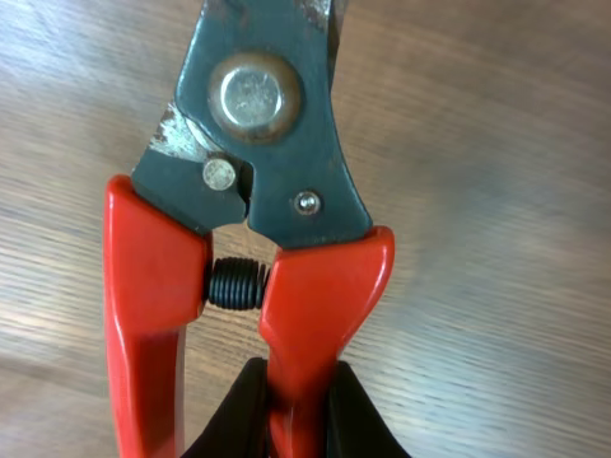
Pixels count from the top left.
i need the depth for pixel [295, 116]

About 6.8 centimeters.

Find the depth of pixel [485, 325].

The depth is 16.2 centimeters.

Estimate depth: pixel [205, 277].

Maybe 7.8 centimeters.

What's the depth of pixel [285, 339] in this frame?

7.6 centimeters from the camera.

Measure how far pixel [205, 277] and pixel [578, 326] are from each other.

The distance is about 15.3 centimeters.

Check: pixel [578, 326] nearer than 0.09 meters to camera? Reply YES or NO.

NO

